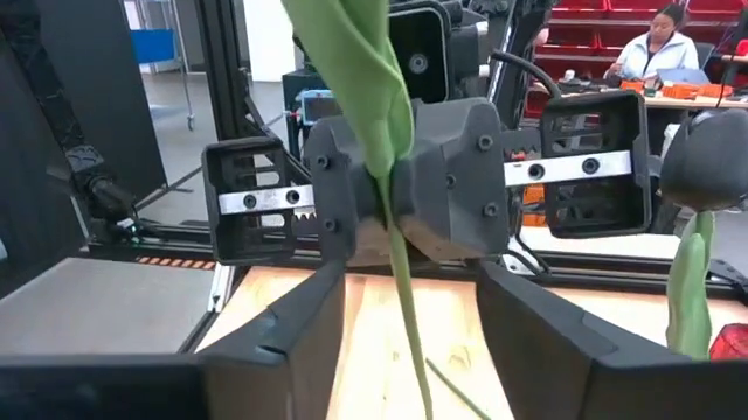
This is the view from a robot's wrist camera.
> How far does the green stem at pixel column 399, row 251 sit from the gripper fingertips in mm? Answer in JSON.
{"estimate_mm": 9}
